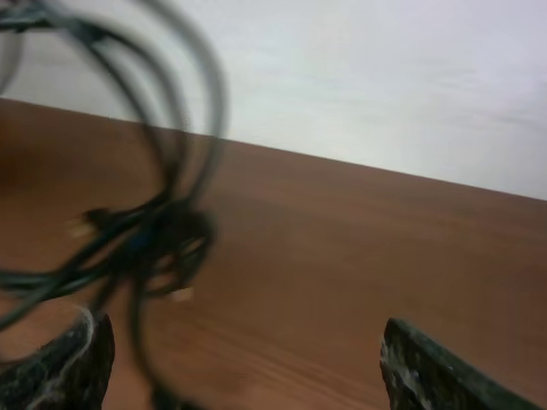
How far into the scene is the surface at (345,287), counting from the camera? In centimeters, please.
51.1 centimeters

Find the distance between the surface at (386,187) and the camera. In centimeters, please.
65.7 centimeters

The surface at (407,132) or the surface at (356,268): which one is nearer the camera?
the surface at (356,268)

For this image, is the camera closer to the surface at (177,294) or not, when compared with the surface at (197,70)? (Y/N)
Y

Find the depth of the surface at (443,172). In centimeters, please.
65.2 centimeters

